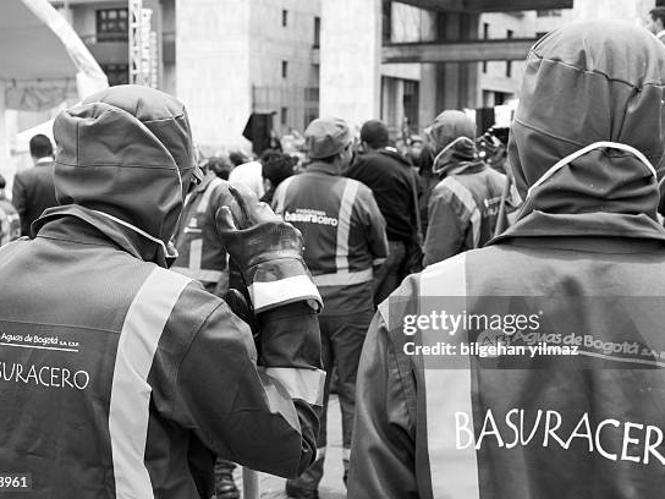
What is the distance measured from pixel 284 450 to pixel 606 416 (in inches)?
32.8

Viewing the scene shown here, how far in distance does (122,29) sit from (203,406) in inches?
1796

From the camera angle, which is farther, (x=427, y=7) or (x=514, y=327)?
(x=427, y=7)

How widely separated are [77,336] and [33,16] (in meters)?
10.9

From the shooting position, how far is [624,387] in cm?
171

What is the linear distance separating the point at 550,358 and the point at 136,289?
95 cm

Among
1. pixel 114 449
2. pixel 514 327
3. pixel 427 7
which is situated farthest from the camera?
pixel 427 7

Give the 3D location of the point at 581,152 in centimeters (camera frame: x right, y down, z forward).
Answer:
(48, -19, 177)

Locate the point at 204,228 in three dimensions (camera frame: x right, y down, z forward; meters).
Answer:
(-0.78, -0.13, 5.61)

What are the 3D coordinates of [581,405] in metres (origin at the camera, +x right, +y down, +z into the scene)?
(0.46, 0.29, 1.72)

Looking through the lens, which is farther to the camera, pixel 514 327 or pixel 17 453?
pixel 17 453

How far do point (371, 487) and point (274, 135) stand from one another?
1537cm

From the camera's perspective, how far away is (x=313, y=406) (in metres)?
2.35

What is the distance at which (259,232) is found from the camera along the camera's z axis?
7.74 ft

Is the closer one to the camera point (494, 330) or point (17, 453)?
point (494, 330)

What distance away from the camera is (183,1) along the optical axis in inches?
1237

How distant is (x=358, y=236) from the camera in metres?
6.01

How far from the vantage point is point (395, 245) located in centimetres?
803

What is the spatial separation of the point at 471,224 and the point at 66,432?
14.6 feet

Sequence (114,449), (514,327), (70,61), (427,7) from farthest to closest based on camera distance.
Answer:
1. (427,7)
2. (70,61)
3. (114,449)
4. (514,327)

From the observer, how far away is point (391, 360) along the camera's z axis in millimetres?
1794

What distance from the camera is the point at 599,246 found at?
1759 mm

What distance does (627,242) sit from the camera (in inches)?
69.4
